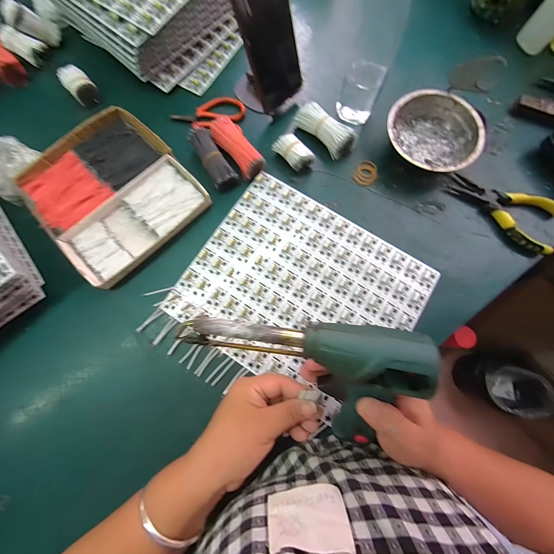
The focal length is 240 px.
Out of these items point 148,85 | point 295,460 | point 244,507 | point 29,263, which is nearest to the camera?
point 244,507

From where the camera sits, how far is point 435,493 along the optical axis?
18.7 cm

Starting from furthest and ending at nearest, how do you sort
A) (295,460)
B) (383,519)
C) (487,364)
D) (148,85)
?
1. (487,364)
2. (148,85)
3. (295,460)
4. (383,519)

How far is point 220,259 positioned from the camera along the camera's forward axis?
0.329m

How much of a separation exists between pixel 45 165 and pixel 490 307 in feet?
3.814

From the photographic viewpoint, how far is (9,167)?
32.9 cm

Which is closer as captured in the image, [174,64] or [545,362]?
[174,64]

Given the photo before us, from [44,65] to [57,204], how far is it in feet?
0.861

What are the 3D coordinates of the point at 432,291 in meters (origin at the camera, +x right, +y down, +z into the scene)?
(0.207, 0.019, 0.322)

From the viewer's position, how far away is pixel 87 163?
341 mm

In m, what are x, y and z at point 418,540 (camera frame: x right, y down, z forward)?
(0.091, 0.169, 0.155)

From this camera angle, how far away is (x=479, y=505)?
0.204 meters

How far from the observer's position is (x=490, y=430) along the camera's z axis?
0.860 meters

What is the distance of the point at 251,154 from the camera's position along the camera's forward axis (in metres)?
0.329

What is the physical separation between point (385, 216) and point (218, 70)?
35.8 cm

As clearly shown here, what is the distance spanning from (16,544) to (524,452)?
1288 mm

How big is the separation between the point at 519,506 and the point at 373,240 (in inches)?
11.33

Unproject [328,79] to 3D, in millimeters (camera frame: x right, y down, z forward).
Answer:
(84, -323, 395)

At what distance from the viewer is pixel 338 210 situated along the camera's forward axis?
351mm

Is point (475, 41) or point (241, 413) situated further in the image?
point (475, 41)

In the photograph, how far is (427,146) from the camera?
1.132 ft

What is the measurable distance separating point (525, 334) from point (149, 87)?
1140 mm
